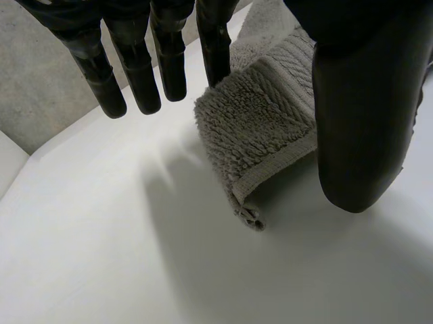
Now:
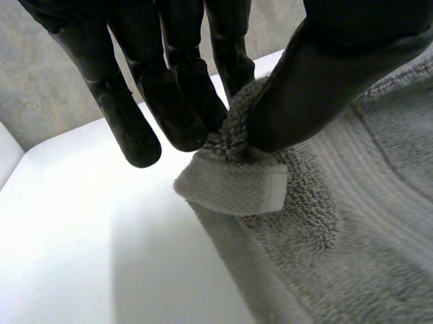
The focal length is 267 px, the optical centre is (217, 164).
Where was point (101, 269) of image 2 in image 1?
[68, 212]
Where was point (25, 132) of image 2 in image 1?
[26, 138]
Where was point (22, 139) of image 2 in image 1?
[26, 145]
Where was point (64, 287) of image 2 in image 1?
[40, 233]
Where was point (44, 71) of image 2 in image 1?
[27, 77]
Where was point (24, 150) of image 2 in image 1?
[29, 154]
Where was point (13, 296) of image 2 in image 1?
[5, 250]
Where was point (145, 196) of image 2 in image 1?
[111, 152]
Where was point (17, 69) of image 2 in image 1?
[4, 81]
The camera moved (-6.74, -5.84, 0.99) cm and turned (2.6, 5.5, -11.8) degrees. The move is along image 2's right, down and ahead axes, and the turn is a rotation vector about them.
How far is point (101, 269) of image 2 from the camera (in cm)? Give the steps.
Match in image 1: (68, 212)
Lens distortion: small
With the camera's turn undone = (68, 212) rotated by (-2.6, -5.5, 11.8) degrees = (23, 191)
Shift in x = 23 - 101 = -78 px
Pixels from centre = 23 - 217 = -194 px
Depth = (focal length × move right - pixels from centre × move ahead) / shift = (267 × (-6.74) - (-194) × 0.99) / (-78) = (-1799.58 - (-192.06)) / (-78) = -1607.52 / (-78) = 20.6 cm
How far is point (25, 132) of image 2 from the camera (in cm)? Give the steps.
Match in image 1: (26, 138)
Lens distortion: small
With the camera's turn undone = (26, 138) rotated by (-2.6, -5.5, 11.8) degrees = (-5, 105)
Shift in x = -5 - 25 = -30 px
Pixels from centre = -5 - 217 = -222 px
Depth = (focal length × move right - pixels from centre × move ahead) / shift = (267 × (-6.74) - (-222) × 0.99) / (-30) = (-1799.58 - (-219.78)) / (-30) = -1579.8 / (-30) = 52.7 cm
